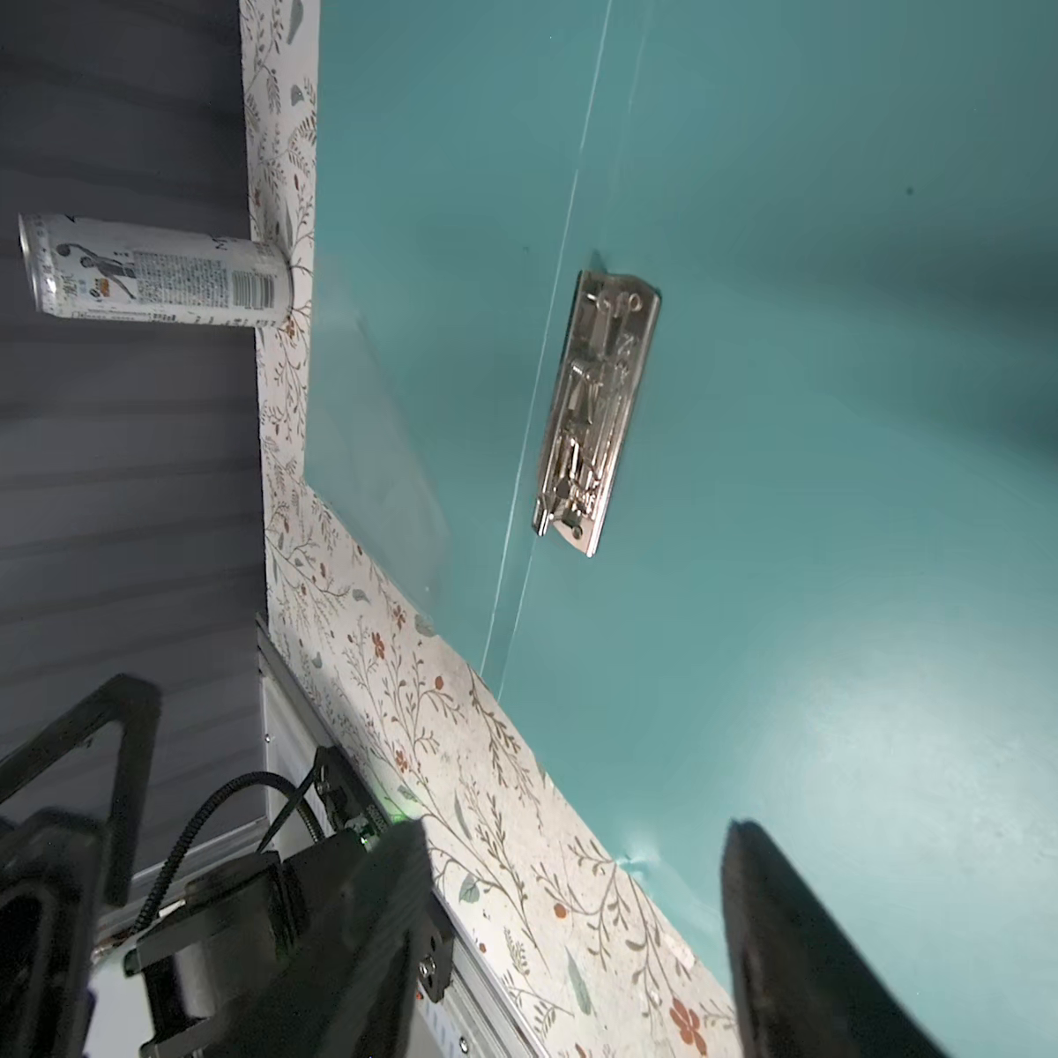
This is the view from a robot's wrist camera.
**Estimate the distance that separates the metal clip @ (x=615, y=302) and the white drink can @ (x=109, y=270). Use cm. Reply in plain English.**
A straight line from the metal clip @ (x=615, y=302) to the white drink can @ (x=109, y=270) would be 34.4 cm long.

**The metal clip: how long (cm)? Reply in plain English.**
Along its longest axis, the metal clip measures 9.4 cm.

